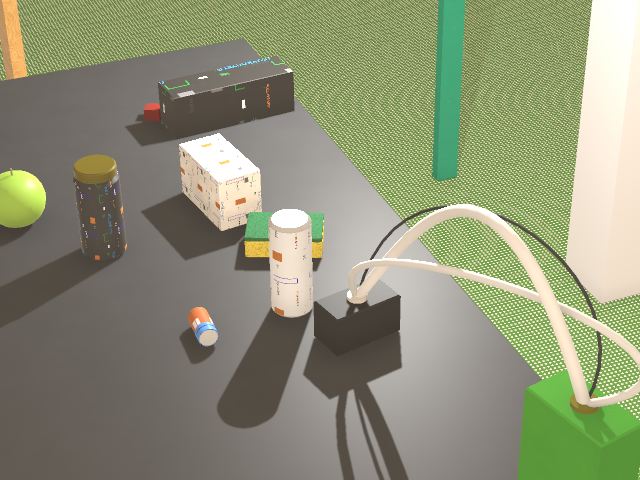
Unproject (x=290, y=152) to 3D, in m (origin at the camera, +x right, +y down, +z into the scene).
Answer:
(-0.045, -0.135, 2.053)

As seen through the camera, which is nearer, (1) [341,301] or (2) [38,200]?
(1) [341,301]

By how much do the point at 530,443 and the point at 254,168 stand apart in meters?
0.657

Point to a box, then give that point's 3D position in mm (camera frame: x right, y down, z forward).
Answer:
(226, 97), at (-147, -224, 2097)

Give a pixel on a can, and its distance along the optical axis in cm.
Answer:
[291,263], 163.7 cm

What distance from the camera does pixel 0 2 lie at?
12.772 ft

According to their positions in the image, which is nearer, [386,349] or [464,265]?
[386,349]

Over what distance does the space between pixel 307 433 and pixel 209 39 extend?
325.6 centimetres

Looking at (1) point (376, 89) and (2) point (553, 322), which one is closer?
(2) point (553, 322)

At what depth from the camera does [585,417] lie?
4.225ft

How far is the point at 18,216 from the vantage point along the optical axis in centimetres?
183.9

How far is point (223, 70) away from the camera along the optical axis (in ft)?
7.009

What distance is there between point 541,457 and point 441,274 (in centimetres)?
46.0

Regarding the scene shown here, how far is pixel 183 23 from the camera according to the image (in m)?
4.724

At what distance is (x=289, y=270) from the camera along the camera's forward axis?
5.390ft

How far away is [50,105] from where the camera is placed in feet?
7.215

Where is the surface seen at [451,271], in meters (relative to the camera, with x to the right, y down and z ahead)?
(0.138, 0.033, 1.400)

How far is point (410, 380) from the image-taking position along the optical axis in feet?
5.175

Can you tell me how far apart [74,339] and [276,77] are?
64.8 centimetres
